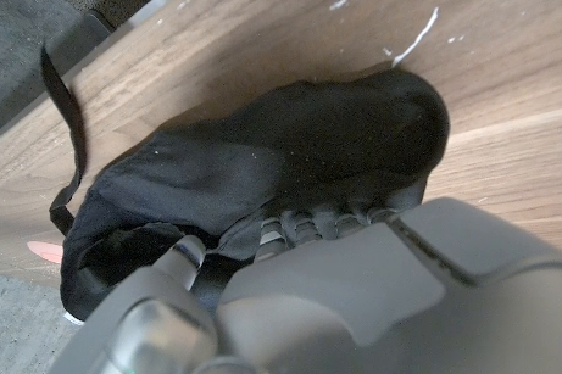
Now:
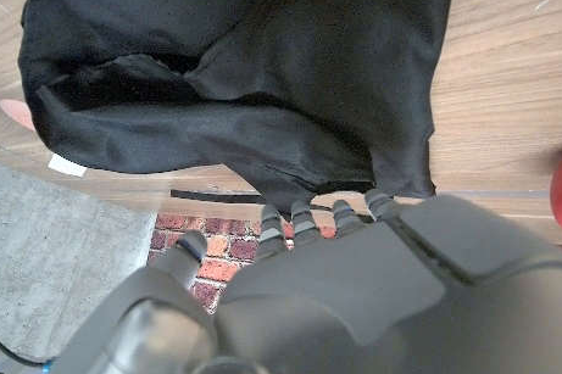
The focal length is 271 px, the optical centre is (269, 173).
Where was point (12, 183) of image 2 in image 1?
[27, 296]
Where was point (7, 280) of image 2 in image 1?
out of view
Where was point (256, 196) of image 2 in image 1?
hidden
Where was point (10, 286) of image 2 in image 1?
out of view
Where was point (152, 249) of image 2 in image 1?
hidden
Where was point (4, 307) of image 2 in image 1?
out of view
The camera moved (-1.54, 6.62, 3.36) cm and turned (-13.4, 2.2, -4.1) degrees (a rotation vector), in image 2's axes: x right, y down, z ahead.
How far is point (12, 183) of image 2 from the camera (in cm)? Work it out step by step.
Same point in image 1: (27, 296)
Lens distortion: small, but non-square pixels can throw off triangulation
Depth by eye: about 80.6 cm
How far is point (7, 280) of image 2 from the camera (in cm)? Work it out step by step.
Same point in image 1: out of view, so can't triangulate
Depth by eye: about 81.3 cm
